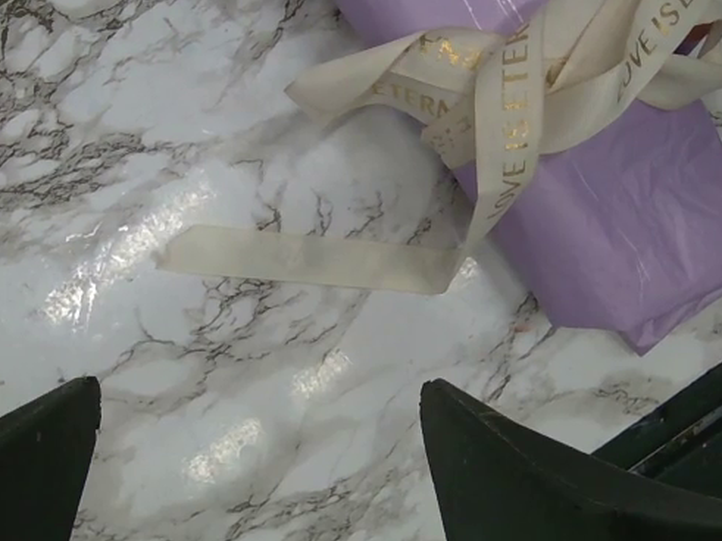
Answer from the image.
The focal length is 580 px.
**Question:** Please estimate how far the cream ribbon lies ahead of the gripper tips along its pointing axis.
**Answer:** 12.8 centimeters

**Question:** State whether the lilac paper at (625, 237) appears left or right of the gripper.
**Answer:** right

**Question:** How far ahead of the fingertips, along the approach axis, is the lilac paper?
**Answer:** 11.9 centimeters

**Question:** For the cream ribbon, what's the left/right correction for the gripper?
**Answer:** 9.3 centimeters right

